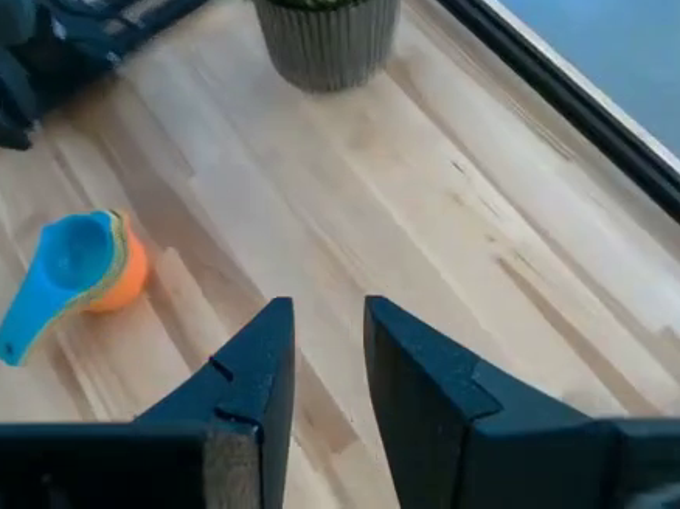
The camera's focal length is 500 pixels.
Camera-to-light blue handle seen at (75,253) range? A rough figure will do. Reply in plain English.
It's 17in away.
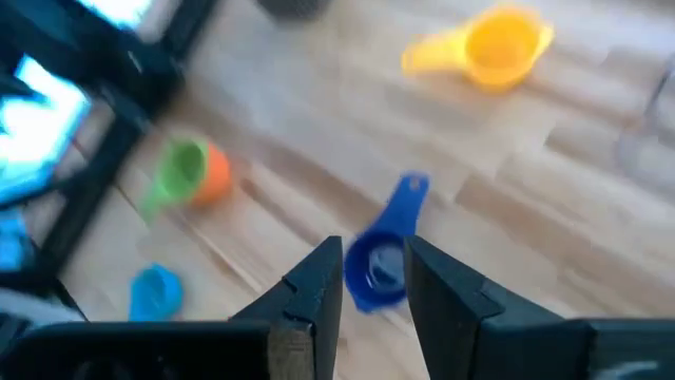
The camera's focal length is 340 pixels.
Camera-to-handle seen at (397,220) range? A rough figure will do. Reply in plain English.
It's 14in away.
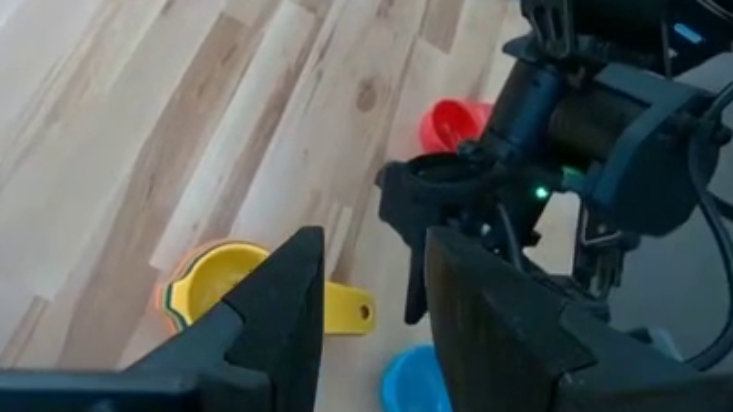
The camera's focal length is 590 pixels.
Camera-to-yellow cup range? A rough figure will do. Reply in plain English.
It's 15in away.
